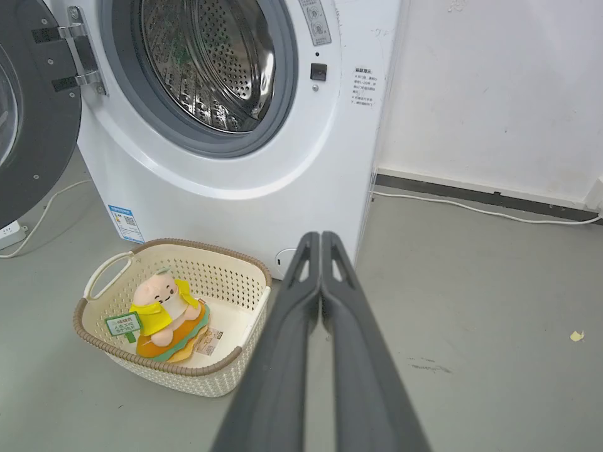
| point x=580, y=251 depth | 840 millimeters |
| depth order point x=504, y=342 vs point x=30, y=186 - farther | point x=504, y=342 |
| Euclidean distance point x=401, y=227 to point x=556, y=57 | 579 millimeters |
